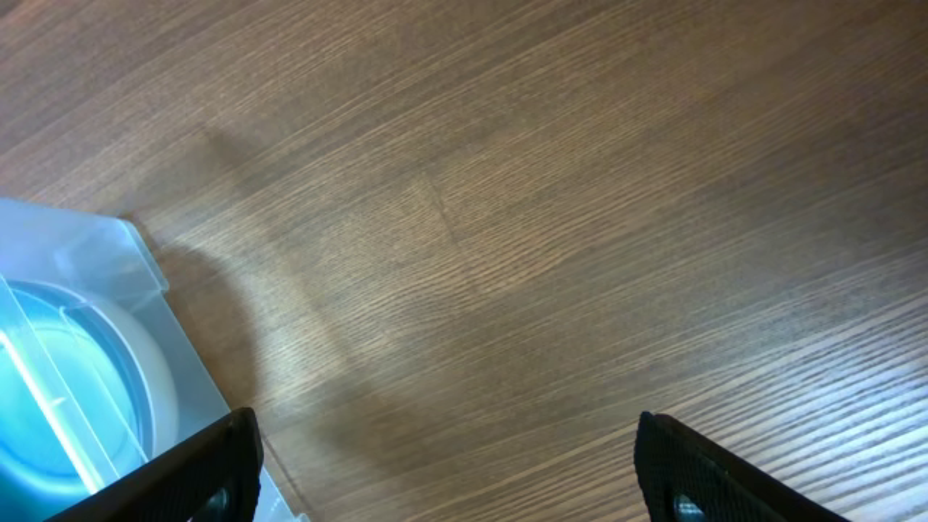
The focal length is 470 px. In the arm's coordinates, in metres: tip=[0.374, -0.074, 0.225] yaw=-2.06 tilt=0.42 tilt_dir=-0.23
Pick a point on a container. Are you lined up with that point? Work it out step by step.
Container: pixel (108, 389)
Spot straight below the gripper: (500, 302)
Offset right in the image ≈ -0.236 m
Offset up in the image ≈ -0.051 m
Image right, in the arm's axes = (cos(yaw), sin(yaw)) = (cos(-2.06), sin(-2.06)) = (-0.470, -0.883)
Image up, in the arm's axes = (-sin(yaw), cos(yaw)) = (0.883, -0.470)
Move = offset right * image right + offset up * image up = -0.236 * (-0.470, -0.883) + (-0.051) * (0.883, -0.470) = (0.066, 0.232) m
Target = tip + move = (0.374, -0.074) + (0.066, 0.232) = (0.440, 0.158) m
Length of the move = sqrt(0.066^2 + 0.232^2) = 0.241 m
Lined up (within 0.02 m)? 0.241 >= 0.02, so no
